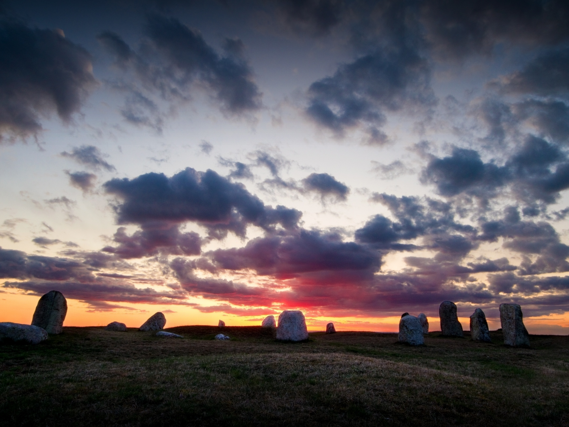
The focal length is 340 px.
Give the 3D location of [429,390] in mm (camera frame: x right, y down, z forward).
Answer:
(5451, 6644, 12609)

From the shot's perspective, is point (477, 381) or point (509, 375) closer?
point (477, 381)

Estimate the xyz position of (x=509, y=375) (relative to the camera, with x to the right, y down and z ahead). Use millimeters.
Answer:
(12251, 8804, 18219)

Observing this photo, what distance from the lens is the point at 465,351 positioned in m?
28.6

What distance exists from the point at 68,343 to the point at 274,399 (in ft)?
65.8

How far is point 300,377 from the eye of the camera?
1394 cm

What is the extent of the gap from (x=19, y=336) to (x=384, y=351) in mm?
26005

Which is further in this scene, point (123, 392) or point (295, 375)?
point (295, 375)

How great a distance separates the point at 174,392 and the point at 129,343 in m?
17.7

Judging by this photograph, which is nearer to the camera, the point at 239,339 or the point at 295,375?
the point at 295,375

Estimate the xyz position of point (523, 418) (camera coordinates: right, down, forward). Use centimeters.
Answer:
(789, 676, 1108)

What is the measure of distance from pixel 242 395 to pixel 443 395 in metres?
7.28

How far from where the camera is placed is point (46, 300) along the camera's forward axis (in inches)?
1107

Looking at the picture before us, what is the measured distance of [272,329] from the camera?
4106 cm

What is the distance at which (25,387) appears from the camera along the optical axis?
11594 mm

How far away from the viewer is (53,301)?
28172 millimetres

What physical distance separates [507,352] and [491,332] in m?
24.1

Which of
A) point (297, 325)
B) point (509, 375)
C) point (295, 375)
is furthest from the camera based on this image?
point (297, 325)

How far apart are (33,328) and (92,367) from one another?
11463 mm

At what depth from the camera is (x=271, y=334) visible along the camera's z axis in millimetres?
38812

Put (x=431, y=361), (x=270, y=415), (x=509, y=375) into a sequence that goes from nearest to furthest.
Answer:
(x=270, y=415), (x=509, y=375), (x=431, y=361)

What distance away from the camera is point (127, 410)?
9.59 meters

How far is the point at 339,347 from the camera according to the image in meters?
28.2
